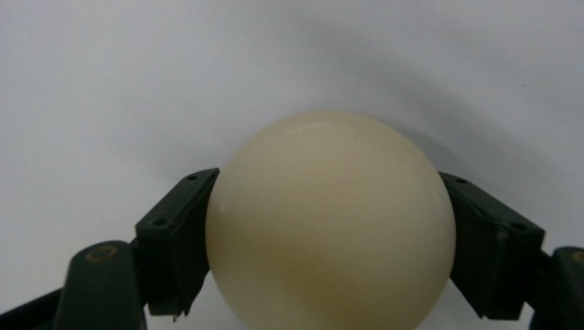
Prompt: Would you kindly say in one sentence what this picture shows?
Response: The picture shows a black two-fingered gripper holding a smooth, rounded cream object over a plain pale surface.

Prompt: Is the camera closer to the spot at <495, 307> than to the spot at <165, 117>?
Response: Yes

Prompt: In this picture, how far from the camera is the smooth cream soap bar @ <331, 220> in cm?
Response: Roughly 7.0 cm

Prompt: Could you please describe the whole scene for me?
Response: A smooth, rounded, cream-coloured object is held between two black gripper fingers, one on its left and one on its right. Behind it is a plain, pale surface with soft shadows. Nothing else stands out in the view.

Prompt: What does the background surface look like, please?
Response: Plain and pale, whitish-grey

